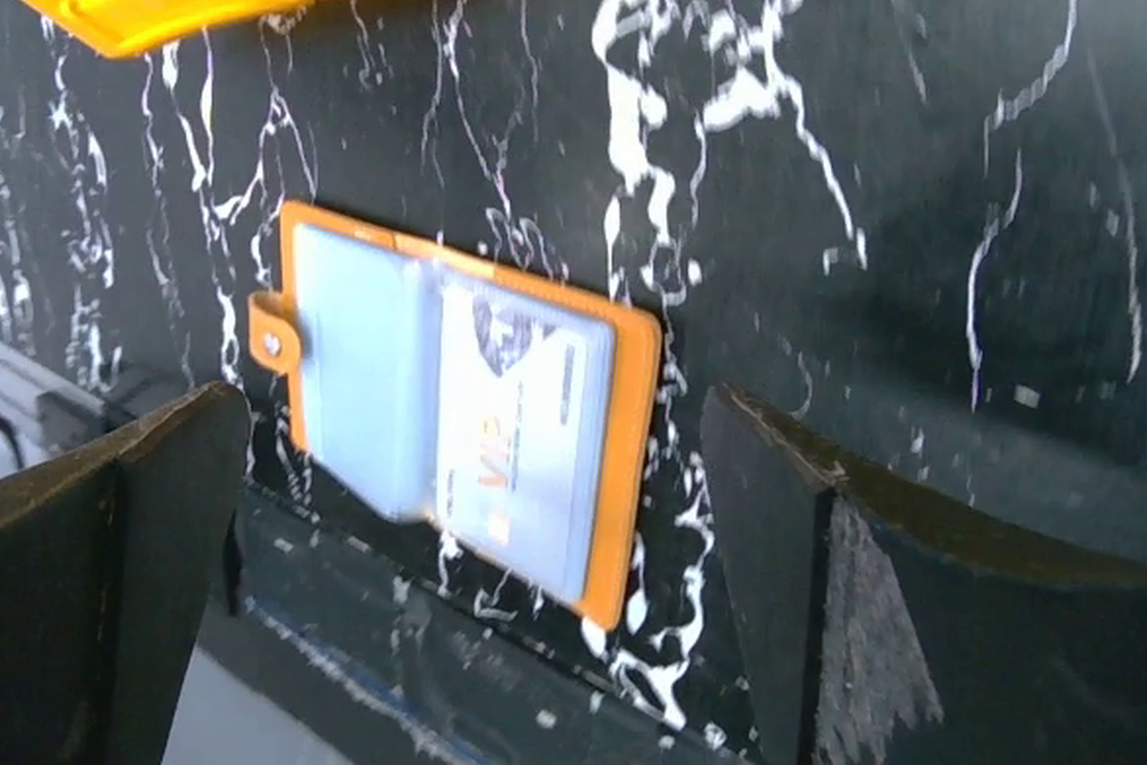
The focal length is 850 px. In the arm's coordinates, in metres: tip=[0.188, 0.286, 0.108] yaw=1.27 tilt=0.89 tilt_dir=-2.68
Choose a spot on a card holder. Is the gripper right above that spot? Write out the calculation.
Card holder: at (467, 371)
Going straight down, the gripper lands at: (715, 295)
Error right in the image ≈ -0.077 m
Error up in the image ≈ -0.035 m
Image right, in the arm's axes = (cos(yaw), sin(yaw)) = (cos(1.27), sin(1.27)) = (0.296, 0.955)
Image up, in the arm's axes = (-sin(yaw), cos(yaw)) = (-0.955, 0.296)
Move = error right × image right + error up × image up = -0.077 × (0.296, 0.955) + (-0.035) × (-0.955, 0.296) = (0.011, -0.084) m
Goal = tip + move = (0.188, 0.286) + (0.011, -0.084) = (0.199, 0.202) m
Length of the move = √(0.011² + (-0.084)²) = 0.085 m
Lined up (within 0.02 m)? 0.085 ≥ 0.02, so no
